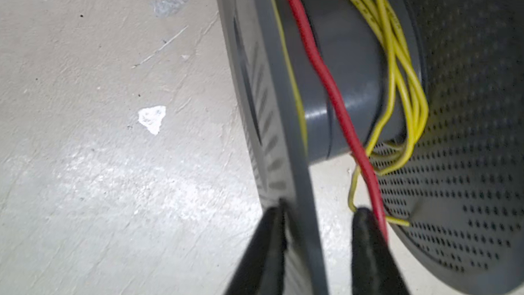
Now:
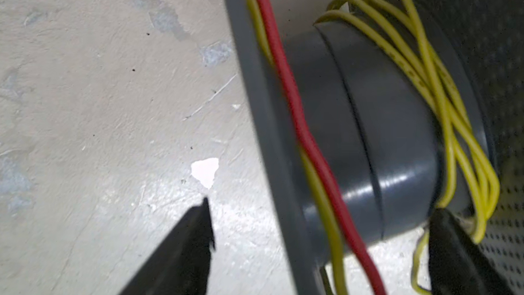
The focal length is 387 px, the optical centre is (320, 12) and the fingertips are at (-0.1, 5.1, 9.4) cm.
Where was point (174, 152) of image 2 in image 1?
[121, 98]
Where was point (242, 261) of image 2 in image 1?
[186, 204]
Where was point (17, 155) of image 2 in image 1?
out of view
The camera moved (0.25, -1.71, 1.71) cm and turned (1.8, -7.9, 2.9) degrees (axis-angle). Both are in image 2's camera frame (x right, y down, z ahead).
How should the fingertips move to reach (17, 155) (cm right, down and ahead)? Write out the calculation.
In image 1: out of view, so can't triangulate
Estimated depth ≈ 22.7 cm
Right of the camera ≈ -17.8 cm
Down from the camera ≈ 7.9 cm
Offset = (right, down, depth) − fingertips = (-17.8, 7.9, 22.7) − (-0.1, 5.1, 9.4) = (-17.7, 2.8, 13.3) cm
If I closed now, would that point be between the fingertips? no
